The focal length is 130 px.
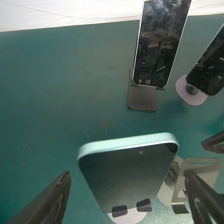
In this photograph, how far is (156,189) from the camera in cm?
13.6

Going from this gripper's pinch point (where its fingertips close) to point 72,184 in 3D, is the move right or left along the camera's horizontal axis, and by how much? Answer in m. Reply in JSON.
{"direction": "left", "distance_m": 0.082}

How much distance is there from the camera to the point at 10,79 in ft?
1.073

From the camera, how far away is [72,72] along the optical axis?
1.082 feet

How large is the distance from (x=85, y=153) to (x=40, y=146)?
0.763 ft

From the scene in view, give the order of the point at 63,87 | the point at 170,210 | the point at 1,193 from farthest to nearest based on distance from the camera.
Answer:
the point at 63,87, the point at 1,193, the point at 170,210

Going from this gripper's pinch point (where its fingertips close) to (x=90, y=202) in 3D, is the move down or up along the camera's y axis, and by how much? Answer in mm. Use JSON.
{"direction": "down", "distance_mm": 104}

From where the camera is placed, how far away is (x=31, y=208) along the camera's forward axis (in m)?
0.068

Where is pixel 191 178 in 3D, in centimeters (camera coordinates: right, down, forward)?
(5.6, 4.4, 8.3)

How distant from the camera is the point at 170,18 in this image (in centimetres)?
18.1

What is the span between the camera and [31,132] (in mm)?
283

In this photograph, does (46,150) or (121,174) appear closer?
(121,174)

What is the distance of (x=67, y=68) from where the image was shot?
1.101 feet

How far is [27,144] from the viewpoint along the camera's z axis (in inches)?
10.81

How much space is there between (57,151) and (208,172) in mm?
262

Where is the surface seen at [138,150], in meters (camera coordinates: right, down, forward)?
(0.018, 0.023, 0.082)

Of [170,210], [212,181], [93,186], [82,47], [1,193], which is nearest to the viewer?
[93,186]

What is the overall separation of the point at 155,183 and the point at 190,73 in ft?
0.721

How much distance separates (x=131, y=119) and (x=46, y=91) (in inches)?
8.23

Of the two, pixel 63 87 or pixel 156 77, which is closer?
pixel 156 77

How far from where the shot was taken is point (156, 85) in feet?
0.804

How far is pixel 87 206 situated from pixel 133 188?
0.151m

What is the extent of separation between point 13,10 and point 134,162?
1.528ft

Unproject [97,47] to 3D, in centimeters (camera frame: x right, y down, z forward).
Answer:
(-4.0, -16.9, 35.7)

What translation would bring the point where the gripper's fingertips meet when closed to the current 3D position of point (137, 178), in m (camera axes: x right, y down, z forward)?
(0.011, 0.007, 0.016)

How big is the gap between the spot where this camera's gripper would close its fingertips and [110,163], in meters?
0.019

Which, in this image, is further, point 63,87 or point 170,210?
point 63,87
